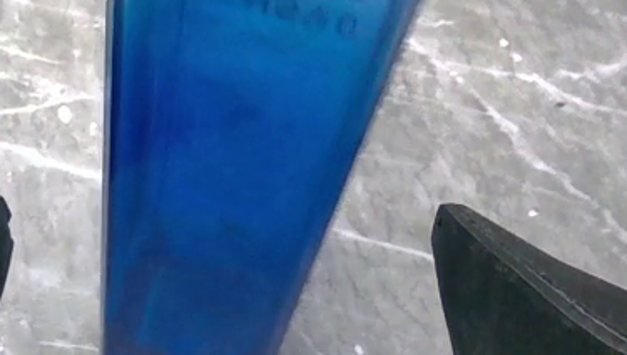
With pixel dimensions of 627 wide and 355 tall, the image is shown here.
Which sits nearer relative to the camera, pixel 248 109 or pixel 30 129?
pixel 248 109

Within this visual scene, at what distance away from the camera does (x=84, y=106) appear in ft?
1.112

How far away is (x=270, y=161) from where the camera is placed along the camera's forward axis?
0.173 m

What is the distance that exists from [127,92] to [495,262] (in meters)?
0.095

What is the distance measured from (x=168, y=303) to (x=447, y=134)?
0.619ft

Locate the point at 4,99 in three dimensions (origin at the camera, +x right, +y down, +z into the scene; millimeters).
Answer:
(-149, -37, 334)

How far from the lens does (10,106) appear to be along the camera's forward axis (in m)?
0.333

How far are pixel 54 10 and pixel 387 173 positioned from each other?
0.611ft

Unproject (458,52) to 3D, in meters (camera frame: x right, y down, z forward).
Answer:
(0.075, -0.065, 0.382)

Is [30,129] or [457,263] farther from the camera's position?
[30,129]

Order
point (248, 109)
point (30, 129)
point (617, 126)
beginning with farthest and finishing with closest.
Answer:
point (617, 126), point (30, 129), point (248, 109)

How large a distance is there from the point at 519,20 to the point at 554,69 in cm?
3.3

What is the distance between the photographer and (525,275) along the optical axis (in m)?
0.105

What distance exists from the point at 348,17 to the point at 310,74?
0.016 metres

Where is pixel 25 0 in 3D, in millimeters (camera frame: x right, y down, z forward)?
(-148, -91, 356)

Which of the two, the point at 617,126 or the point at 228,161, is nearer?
the point at 228,161

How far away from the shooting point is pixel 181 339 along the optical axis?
0.233 m

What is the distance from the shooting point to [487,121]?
0.369 m

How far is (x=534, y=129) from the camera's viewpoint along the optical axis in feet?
1.215

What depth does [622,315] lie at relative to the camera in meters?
0.092

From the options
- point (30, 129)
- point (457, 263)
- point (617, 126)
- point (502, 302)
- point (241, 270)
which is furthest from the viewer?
point (617, 126)

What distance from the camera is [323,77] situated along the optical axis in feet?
0.504
